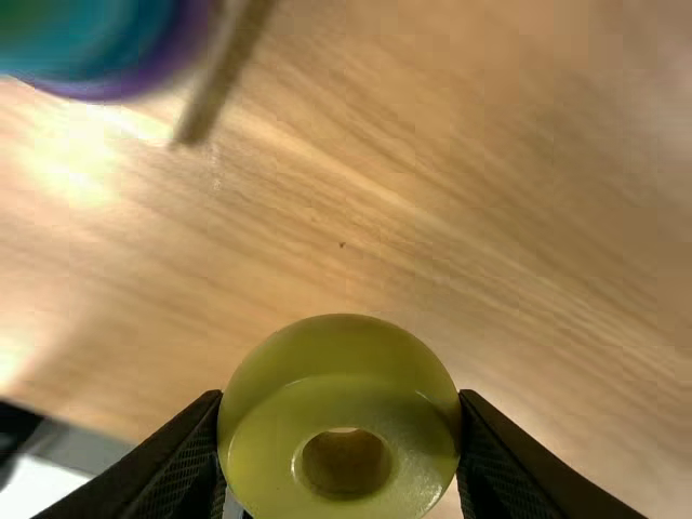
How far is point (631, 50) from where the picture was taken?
16.7 centimetres
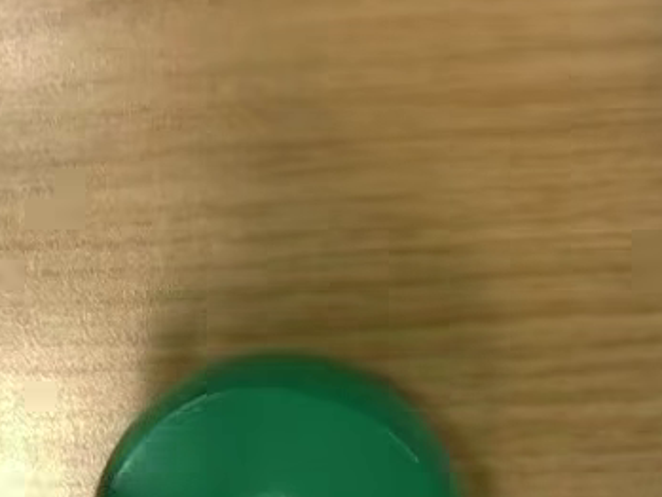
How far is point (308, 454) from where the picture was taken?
10.8 centimetres
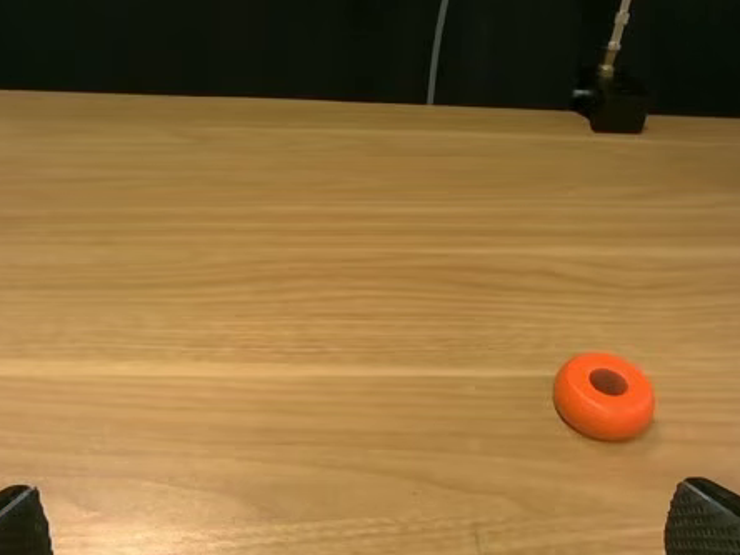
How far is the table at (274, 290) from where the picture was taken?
35.8 centimetres
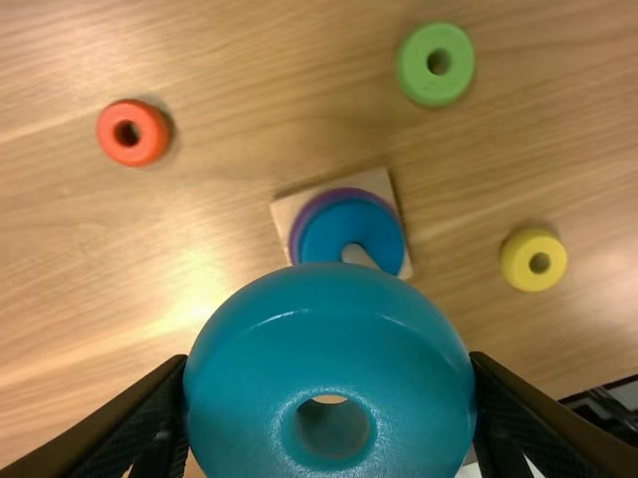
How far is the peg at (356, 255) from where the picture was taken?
22.7 centimetres
